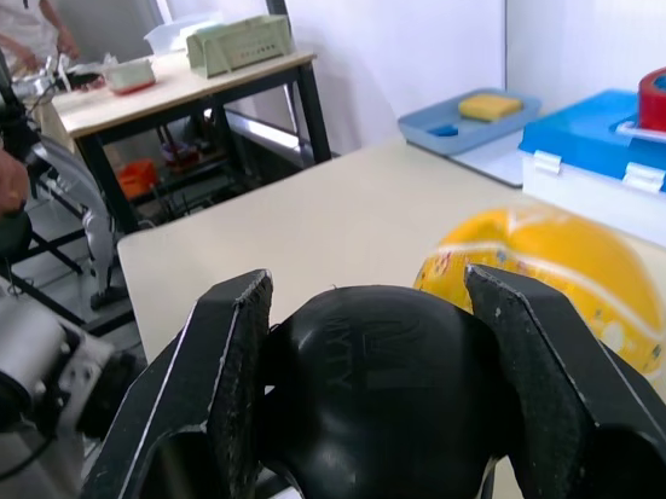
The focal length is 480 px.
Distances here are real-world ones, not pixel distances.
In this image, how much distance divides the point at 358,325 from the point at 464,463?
0.027m

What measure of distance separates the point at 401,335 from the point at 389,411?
0.014 meters

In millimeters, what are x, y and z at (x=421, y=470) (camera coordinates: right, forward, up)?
(12, 65, -31)

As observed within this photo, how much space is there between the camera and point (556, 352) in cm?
6.5

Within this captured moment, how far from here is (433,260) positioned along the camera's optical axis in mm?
357

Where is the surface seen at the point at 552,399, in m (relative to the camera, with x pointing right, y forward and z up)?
(0.030, 0.064, -0.020)

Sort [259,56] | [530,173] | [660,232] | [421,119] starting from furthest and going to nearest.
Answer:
[259,56] → [421,119] → [530,173] → [660,232]

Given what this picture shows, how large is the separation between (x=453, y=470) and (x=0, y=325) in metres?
0.325

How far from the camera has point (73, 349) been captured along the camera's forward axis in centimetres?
31.8

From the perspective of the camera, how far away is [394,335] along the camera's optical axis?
79mm

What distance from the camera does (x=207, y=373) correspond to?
63 millimetres

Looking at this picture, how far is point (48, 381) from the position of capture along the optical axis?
30.0cm

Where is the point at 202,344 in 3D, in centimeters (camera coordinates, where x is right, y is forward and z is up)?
(-1.9, 6.8, -1.4)

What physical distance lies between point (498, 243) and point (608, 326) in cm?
8.3

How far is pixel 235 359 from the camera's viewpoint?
0.227ft

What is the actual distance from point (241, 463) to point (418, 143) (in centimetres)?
82.9

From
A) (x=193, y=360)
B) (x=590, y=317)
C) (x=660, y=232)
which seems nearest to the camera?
(x=193, y=360)

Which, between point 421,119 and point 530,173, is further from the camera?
point 421,119

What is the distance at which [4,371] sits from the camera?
10.88 inches

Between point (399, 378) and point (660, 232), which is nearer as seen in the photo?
point (399, 378)

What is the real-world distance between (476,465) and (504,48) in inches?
44.06

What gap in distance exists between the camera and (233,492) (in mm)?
63

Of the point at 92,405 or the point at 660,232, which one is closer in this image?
the point at 92,405
